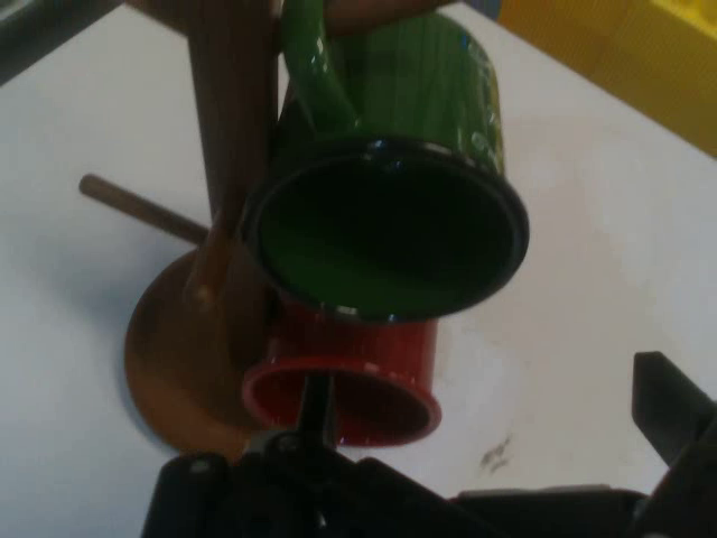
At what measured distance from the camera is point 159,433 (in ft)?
1.26

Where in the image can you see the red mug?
[347, 386]

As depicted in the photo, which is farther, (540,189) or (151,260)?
(540,189)

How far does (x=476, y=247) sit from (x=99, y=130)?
362mm

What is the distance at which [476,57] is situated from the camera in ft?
0.72

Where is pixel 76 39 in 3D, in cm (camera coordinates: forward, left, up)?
(53.1, 21.9, 17.8)

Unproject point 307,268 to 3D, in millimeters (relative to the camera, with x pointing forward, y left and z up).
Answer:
(229, 18, 0)

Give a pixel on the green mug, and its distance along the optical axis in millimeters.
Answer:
[385, 223], 248 millimeters

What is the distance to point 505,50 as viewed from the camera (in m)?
0.58

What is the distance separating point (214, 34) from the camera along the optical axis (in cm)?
17.5

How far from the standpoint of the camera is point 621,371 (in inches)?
17.85

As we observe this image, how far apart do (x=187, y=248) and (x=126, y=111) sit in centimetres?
12.6

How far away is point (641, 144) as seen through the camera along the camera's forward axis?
21.65 inches

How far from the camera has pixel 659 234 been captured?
51.0 cm

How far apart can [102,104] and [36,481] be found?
27.0cm

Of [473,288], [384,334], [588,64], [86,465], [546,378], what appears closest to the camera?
[473,288]

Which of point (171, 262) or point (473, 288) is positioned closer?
point (473, 288)

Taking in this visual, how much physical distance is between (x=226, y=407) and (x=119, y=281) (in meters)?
0.12

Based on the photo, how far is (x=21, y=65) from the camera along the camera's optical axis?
1.678 feet
